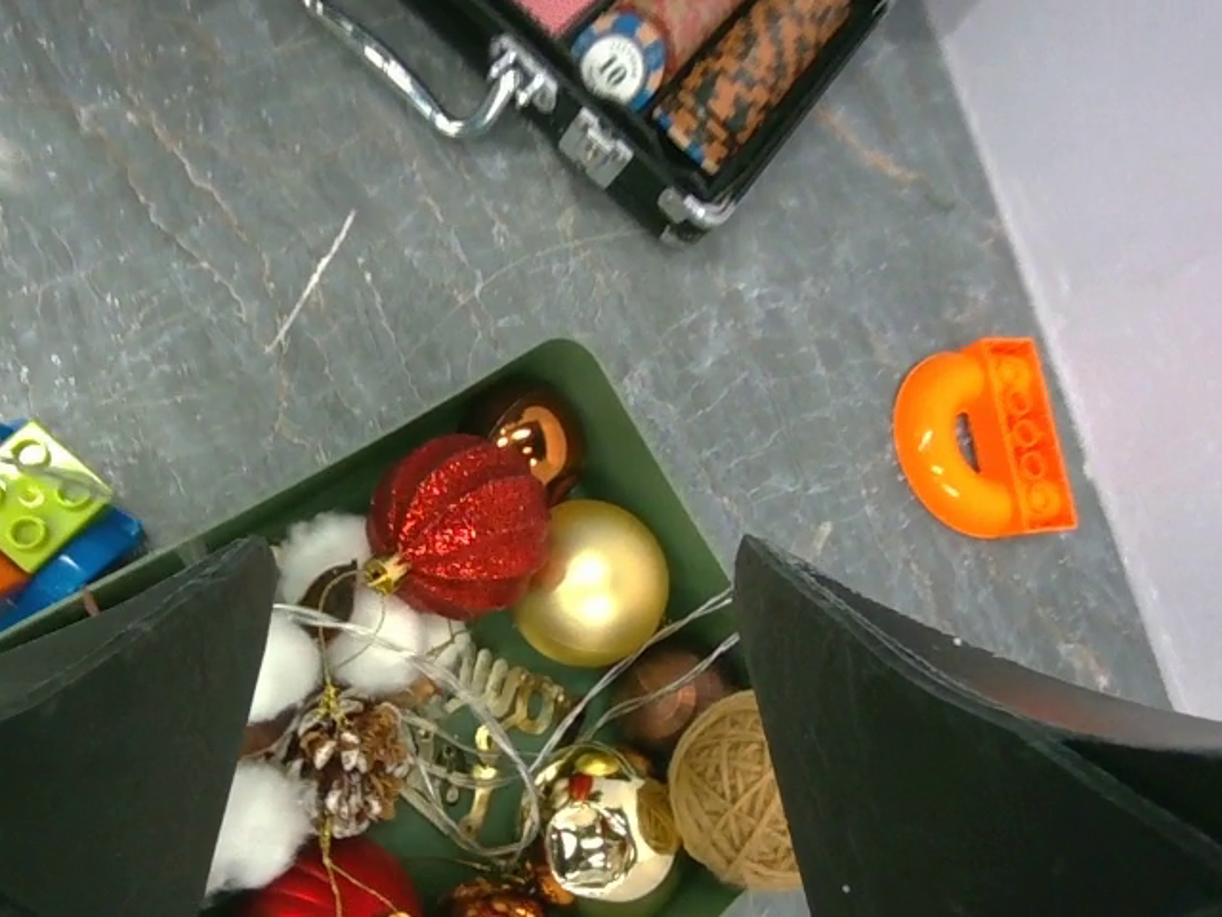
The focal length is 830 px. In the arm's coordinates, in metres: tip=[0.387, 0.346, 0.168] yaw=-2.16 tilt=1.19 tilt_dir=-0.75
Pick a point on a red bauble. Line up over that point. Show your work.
Red bauble: pixel (459, 522)
Where the gripper would land: (375, 607)
Error right in the picture ≈ 0.017 m
Error up in the picture ≈ 0.022 m
Picture right, in the arm's axes = (cos(yaw), sin(yaw)) = (cos(-2.16), sin(-2.16)) = (-0.556, -0.831)
Picture up, in the arm's axes = (-sin(yaw), cos(yaw)) = (0.831, -0.556)
Move = error right · picture right + error up · picture up = 0.017 · (-0.556, -0.831) + 0.022 · (0.831, -0.556) = (0.009, -0.026) m
Target = tip + move = (0.387, 0.346) + (0.009, -0.026) = (0.396, 0.320) m
Distance to move = √(0.009² + (-0.026)²) = 0.028 m
Lined up before the move (within 0.02 m)? 0.028 ≥ 0.02, so no
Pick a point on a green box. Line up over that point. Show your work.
Green box: pixel (579, 383)
Where the gripper would land: (375, 607)
Error right in the picture ≈ 0.068 m
Error up in the picture ≈ 0.079 m
Picture right, in the arm's axes = (cos(yaw), sin(yaw)) = (cos(-2.16), sin(-2.16)) = (-0.556, -0.831)
Picture up, in the arm's axes = (-sin(yaw), cos(yaw)) = (0.831, -0.556)
Move = error right · picture right + error up · picture up = 0.068 · (-0.556, -0.831) + 0.079 · (0.831, -0.556) = (0.028, -0.100) m
Target = tip + move = (0.387, 0.346) + (0.028, -0.100) = (0.415, 0.246) m
Distance to move = √(0.028² + (-0.100)²) = 0.104 m
Lined up before the move (within 0.02 m)? 0.104 ≥ 0.02, so no
